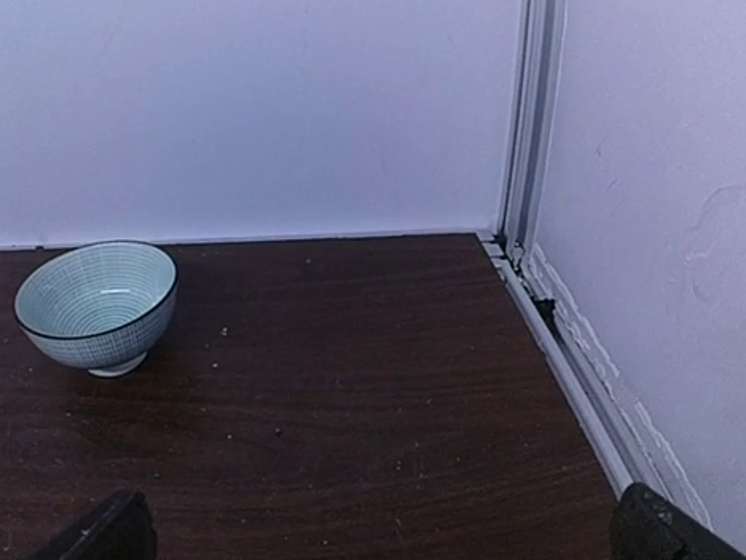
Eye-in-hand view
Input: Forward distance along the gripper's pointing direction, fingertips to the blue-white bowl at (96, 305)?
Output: 23.1 centimetres
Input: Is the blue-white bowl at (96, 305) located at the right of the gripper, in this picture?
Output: no
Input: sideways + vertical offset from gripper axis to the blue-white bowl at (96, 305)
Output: 19.4 centimetres to the left; 9.3 centimetres down
